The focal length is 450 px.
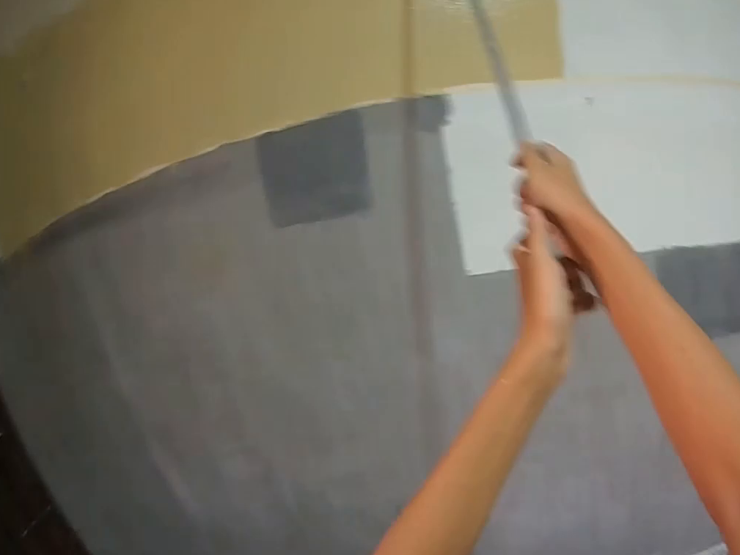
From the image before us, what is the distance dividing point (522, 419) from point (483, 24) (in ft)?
1.659

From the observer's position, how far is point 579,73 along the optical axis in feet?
3.195

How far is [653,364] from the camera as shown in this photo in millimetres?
290

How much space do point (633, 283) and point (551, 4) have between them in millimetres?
984

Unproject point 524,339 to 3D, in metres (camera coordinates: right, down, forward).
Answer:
(0.123, 0.050, 0.342)

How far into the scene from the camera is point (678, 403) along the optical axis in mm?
270

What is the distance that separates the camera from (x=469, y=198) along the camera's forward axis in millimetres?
1118

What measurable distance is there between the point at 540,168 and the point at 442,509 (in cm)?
32.4

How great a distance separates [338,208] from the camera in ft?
3.742

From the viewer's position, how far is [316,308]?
3.999ft

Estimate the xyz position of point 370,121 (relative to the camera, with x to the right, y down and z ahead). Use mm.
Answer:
(-17, -386, 1090)

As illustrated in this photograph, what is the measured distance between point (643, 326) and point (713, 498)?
0.148m

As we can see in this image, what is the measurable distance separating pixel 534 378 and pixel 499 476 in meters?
0.088

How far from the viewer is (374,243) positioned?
115.8 cm

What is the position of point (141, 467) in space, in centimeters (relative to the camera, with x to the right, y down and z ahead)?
(-88.2, 62.4, 138.5)

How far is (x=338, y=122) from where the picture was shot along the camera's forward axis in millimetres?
1094

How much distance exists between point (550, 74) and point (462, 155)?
318 mm

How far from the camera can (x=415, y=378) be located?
4.099 feet
